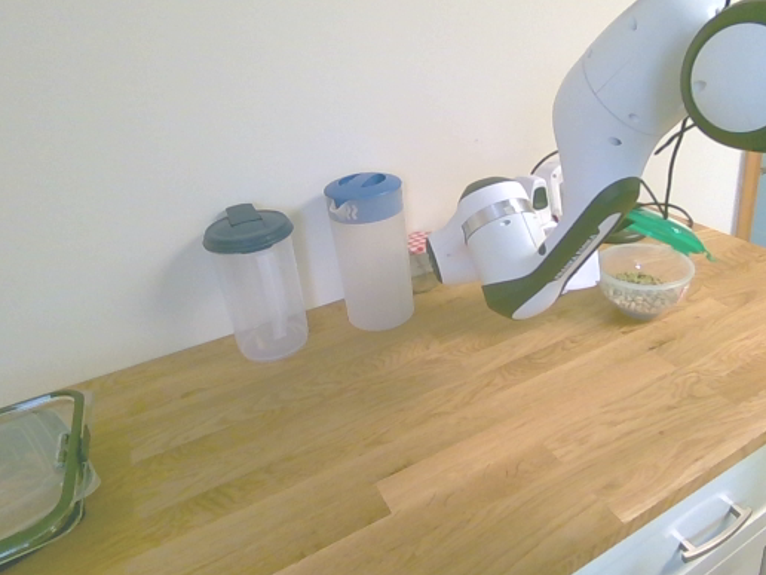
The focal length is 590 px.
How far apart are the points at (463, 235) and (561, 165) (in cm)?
20.0
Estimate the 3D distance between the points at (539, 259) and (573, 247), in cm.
5.2
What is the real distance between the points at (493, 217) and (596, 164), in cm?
18.5
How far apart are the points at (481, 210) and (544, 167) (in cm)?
17.6
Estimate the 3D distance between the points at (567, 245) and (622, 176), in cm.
9.4
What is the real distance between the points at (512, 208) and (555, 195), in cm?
14.3
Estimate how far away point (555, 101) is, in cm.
56.5
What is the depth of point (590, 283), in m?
0.892
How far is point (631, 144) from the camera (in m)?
0.531
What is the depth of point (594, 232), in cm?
59.0
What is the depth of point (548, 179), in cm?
81.9
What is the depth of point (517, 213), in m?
0.707
